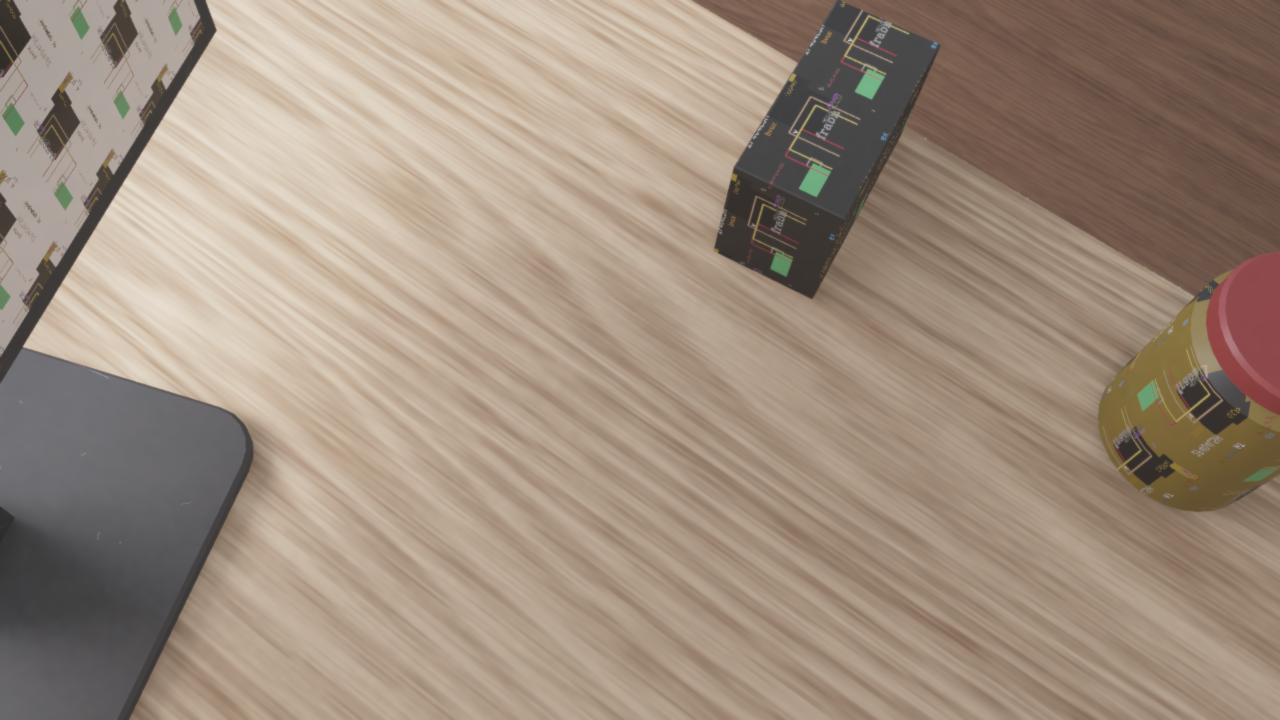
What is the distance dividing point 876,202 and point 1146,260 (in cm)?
101.2

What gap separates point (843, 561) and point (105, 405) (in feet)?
1.235

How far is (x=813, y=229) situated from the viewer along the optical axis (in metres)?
0.590

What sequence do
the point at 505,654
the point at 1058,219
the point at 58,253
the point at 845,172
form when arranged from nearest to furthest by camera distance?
1. the point at 58,253
2. the point at 505,654
3. the point at 845,172
4. the point at 1058,219

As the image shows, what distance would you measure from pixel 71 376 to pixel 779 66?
440 mm

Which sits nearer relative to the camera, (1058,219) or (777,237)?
(777,237)

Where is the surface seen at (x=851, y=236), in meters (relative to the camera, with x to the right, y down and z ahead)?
(0.122, -0.071, 0.664)

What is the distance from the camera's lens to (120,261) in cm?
62.3

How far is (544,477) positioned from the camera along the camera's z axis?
1.921ft

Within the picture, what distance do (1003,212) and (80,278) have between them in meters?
0.518

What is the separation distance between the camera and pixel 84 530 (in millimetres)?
547

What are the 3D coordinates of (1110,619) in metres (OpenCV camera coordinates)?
(0.234, 0.129, 0.573)

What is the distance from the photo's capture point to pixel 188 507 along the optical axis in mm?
555

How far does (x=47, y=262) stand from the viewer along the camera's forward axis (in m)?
0.497

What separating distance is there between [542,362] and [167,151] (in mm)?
252

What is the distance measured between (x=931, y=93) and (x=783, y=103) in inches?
43.99

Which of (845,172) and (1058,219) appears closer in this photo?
(845,172)

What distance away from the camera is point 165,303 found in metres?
0.614

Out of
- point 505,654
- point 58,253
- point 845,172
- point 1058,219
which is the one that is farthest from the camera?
point 1058,219

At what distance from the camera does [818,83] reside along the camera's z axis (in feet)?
1.992

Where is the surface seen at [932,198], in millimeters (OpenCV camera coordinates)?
(172, -95, 680)

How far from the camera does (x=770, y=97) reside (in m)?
0.705

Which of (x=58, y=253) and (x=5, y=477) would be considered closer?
(x=58, y=253)
